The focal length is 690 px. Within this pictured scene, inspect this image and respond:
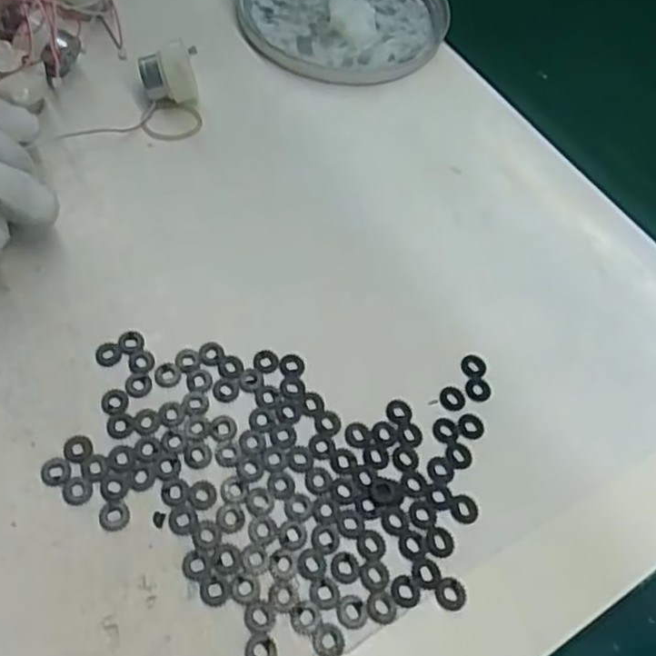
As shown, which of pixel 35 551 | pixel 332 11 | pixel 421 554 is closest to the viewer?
pixel 35 551

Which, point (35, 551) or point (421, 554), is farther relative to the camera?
point (421, 554)

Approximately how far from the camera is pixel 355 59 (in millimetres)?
402

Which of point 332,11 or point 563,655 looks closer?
point 563,655

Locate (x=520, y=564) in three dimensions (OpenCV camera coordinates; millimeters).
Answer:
(69, 85, 274)

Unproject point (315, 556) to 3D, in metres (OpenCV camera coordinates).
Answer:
(-0.006, 0.081, 0.262)

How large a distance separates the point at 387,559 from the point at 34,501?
13.0 cm

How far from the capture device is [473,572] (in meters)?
0.269

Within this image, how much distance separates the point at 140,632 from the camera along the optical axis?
23.9 centimetres

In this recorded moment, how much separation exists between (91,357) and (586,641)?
21.1cm

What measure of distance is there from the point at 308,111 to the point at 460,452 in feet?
0.647

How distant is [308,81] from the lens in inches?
15.12

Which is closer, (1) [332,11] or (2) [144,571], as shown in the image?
(2) [144,571]

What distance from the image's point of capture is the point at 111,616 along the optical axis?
0.239 m

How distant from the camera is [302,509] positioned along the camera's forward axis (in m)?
0.269

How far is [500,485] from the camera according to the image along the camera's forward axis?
288 mm

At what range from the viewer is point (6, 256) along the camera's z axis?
0.297 metres

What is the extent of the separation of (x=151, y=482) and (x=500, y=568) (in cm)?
13.2

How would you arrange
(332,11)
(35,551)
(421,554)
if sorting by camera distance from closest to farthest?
(35,551) < (421,554) < (332,11)

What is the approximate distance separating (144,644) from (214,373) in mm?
100

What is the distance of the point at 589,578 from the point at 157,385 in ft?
0.582

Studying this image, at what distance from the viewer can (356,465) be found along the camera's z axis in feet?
0.923

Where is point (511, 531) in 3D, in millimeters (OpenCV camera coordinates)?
(68, 74, 280)
